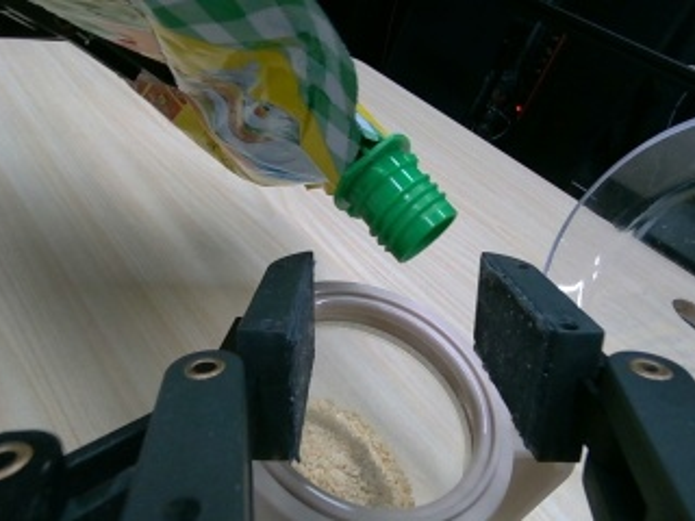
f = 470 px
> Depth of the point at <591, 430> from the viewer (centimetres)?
7.4 cm.
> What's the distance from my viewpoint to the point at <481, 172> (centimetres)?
50.2 cm.
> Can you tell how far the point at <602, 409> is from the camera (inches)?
2.8 in.
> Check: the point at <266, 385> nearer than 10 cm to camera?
Yes.
